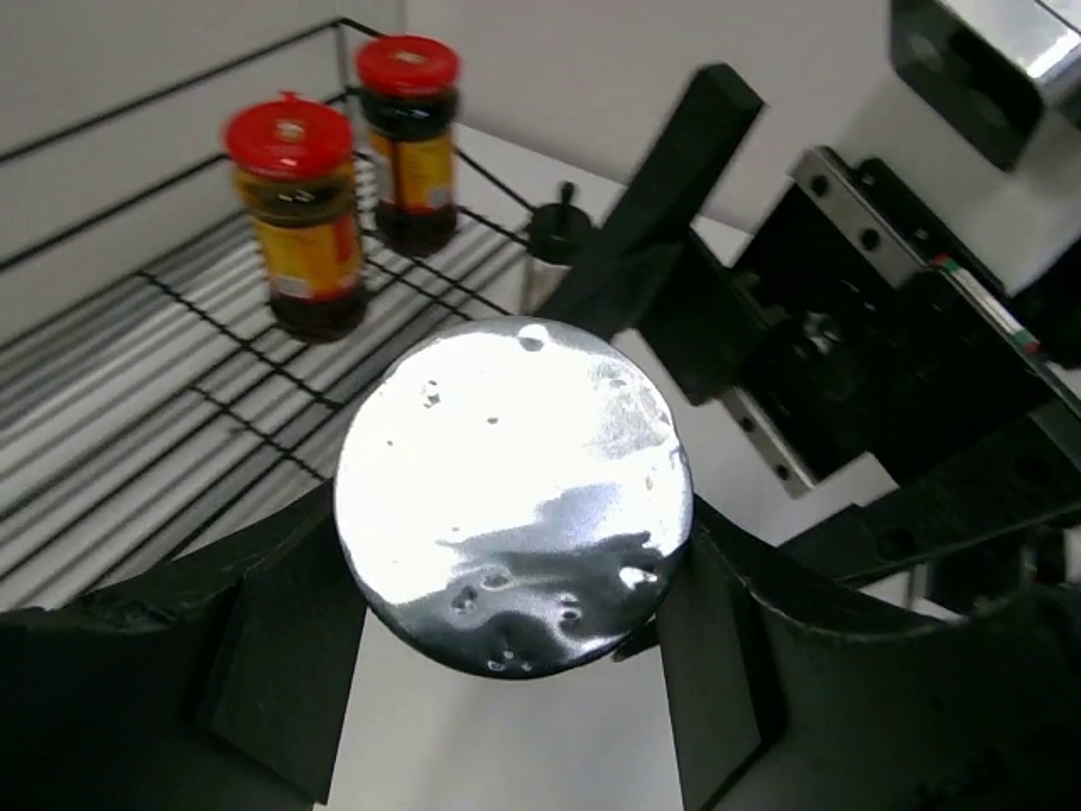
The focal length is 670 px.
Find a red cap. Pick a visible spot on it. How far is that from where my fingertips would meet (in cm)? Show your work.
Where the fingertips would meet: pixel (513, 485), depth ~ 14.9 cm
Red cap: pixel (287, 139), depth ~ 33.8 cm
Forward = object depth - fingertip depth = 33.8 - 14.9 = 18.9 cm
Right of the fingertips ~ -12.3 cm
Down from the fingertips ~ -15.6 cm
Distance = sqrt(forward**2 + right**2 + down**2) = sqrt(18.9**2 + (-12.3)**2 + (-15.6)**2) = 27.4 cm
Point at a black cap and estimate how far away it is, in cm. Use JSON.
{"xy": [561, 227], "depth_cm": 58.7}
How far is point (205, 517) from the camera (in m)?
0.499
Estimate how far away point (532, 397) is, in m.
0.112
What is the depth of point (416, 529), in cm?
10.7
